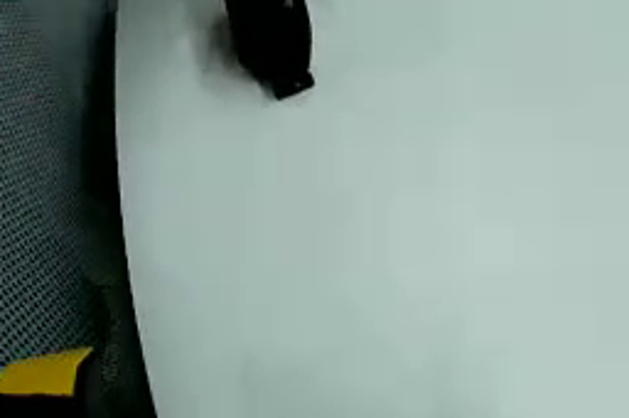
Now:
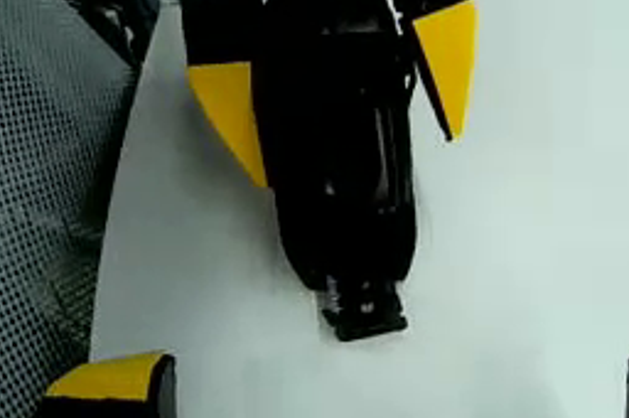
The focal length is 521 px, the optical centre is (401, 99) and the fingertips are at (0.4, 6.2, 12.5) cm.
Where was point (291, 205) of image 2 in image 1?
[236, 6]
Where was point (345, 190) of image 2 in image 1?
out of view
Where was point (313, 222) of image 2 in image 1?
[258, 27]
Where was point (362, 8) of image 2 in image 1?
out of view
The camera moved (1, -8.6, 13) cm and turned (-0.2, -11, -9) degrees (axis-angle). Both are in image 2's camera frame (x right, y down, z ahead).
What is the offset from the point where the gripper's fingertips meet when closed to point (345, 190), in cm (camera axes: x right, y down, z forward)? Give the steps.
In image 1: out of view, so can't triangulate
Depth ~ 14.4 cm
Right of the camera = (x - centre x) * depth / focal length = (345 - 401) * 14.4 / 521 = -1.5 cm
Down from the camera = (y - centre y) * depth / focal length = (190 - 99) * 14.4 / 521 = 2.5 cm
From the fingertips = (right, down, depth) - fingertips = (-1.5, 2.5, 14.4) - (0.4, 6.2, 12.5) = (-1.9, -3.7, 1.9) cm
Between the fingers? no
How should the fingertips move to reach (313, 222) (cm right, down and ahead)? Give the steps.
In image 1: (258, 27)
Lens distortion: small
Corrected for the turn = (258, 27) rotated by (0.2, 11, 9) degrees = (374, 14)
Shift in y = 14 - 222 = -208 px
Pixels from centre = 14 - 99 = -85 px
Depth = (focal length * move down - pixels from centre * move ahead) / shift = (521 * (-8.6) - (-85) * 13) / (-208) = (-4480.6 - (-1105)) / (-208) = -3375.6 / (-208) = 16.2 cm
Right of the camera ~ -2.8 cm
Down from the camera ~ 4.0 cm
From the fingertips = (right, down, depth) - fingertips = (-2.8, 4.0, 16.2) - (0.4, 6.2, 12.5) = (-3.2, -2.2, 3.7) cm
Between the fingers? no
